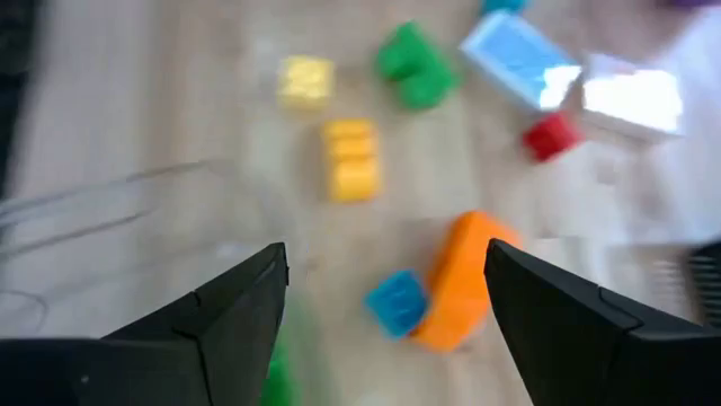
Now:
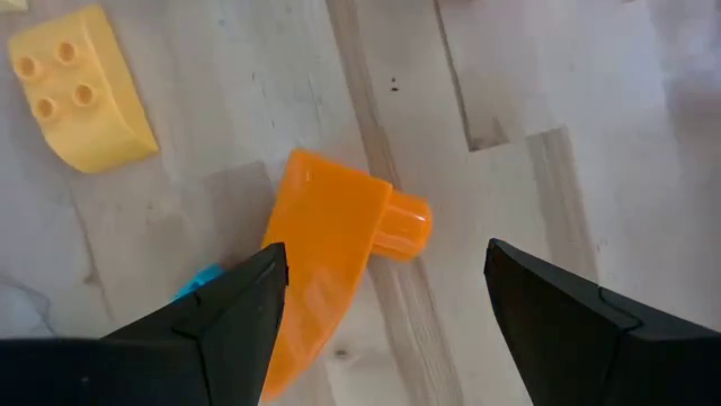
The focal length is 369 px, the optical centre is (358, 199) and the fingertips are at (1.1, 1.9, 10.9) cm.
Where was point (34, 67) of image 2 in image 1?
[339, 137]
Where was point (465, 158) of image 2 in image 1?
[533, 242]
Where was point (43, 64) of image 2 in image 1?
[344, 138]
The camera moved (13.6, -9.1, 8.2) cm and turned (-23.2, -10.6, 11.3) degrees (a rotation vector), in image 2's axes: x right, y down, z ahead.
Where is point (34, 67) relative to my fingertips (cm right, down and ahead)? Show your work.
In image 1: (339, 137)
Lens distortion: small
Corrected for the turn = (339, 137) rotated by (23.2, 10.6, -11.3) degrees = (380, -39)
Disparity in x = 380 - 34 = 346 px
Pixels from centre = 380 - 358 = 22 px
Depth = (focal length * move right - pixels from centre * move ahead) / disparity = (369 * 13.6 - 22 * 8.2) / 346 = (5018.4 - 180.4) / 346 = 4838 / 346 = 14.0 cm
Right of the camera ~ -12.5 cm
Down from the camera ~ -5.1 cm
From the fingertips = (right, down, depth) - fingertips = (-12.5, -5.1, 14.0) - (1.1, 1.9, 10.9) = (-13.6, -7.0, 3.1) cm
Would closing now pinch that exact spot? no
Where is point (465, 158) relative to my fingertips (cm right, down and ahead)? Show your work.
In image 1: (533, 242)
Lens distortion: small
Corrected for the turn = (533, 242) rotated by (23.2, 10.6, -11.3) degrees = (630, 35)
Disparity in x = 630 - 465 = 165 px
Pixels from centre = 630 - 358 = 272 px
Depth = (focal length * move right - pixels from centre * move ahead) / disparity = (369 * 13.6 - 272 * 8.2) / 165 = (5018.4 - 2230.4) / 165 = 2788 / 165 = 16.9 cm
Right of the camera = (x - centre x) * depth / focal length = (465 - 358) * 16.9 / 369 = 4.9 cm
Down from the camera = (y - centre y) * depth / focal length = (158 - 199) * 16.9 / 369 = -1.9 cm
From the fingertips = (right, down, depth) - fingertips = (4.9, -1.9, 16.9) - (1.1, 1.9, 10.9) = (3.8, -3.8, 6.0) cm
Would closing now pinch that exact spot? no
